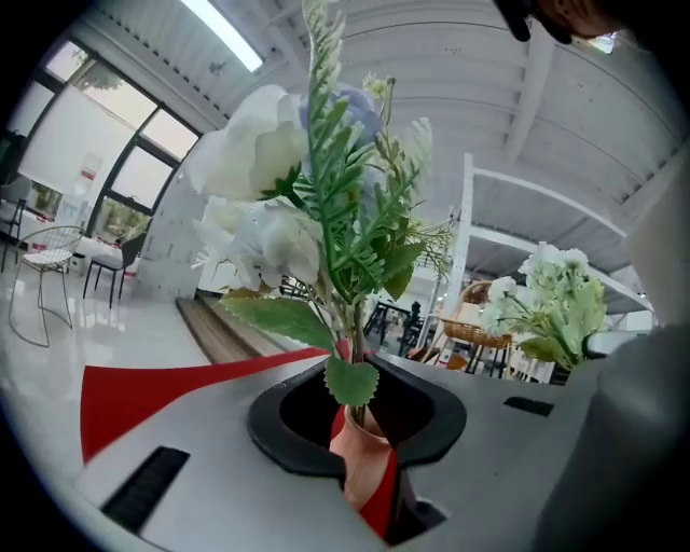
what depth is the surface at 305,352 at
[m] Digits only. 0.462
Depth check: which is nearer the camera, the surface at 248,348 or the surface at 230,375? surface at 230,375
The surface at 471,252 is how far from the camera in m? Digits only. 0.852
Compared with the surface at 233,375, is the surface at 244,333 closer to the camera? no
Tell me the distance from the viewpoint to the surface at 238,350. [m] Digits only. 1.223
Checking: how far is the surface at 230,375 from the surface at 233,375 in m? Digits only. 0.006
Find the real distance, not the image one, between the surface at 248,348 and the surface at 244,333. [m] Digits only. 0.313
